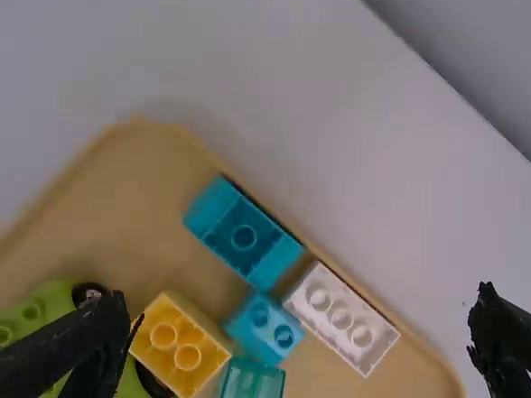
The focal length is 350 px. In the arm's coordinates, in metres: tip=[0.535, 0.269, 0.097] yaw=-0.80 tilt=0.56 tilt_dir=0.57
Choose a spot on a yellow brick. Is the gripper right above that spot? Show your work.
Yellow brick: pixel (182, 347)
Spot straight below the gripper: (277, 266)
Error right in the image ≈ -0.048 m
Error up in the image ≈ -0.040 m
Image right, in the arm's axes = (cos(yaw), sin(yaw)) = (cos(-0.80), sin(-0.80)) = (0.697, -0.717)
Image up, in the arm's axes = (-sin(yaw), cos(yaw)) = (0.717, 0.697)
Move = error right · image right + error up · image up = -0.048 · (0.697, -0.717) + (-0.040) · (0.717, 0.697) = (-0.062, 0.007) m
New position = tip + move = (0.535, 0.269) + (-0.062, 0.007) = (0.473, 0.276) m
Length of the move = √((-0.062)² + 0.007²) = 0.062 m
Lined up (within 0.02 m)? 0.062 ≥ 0.02, so no
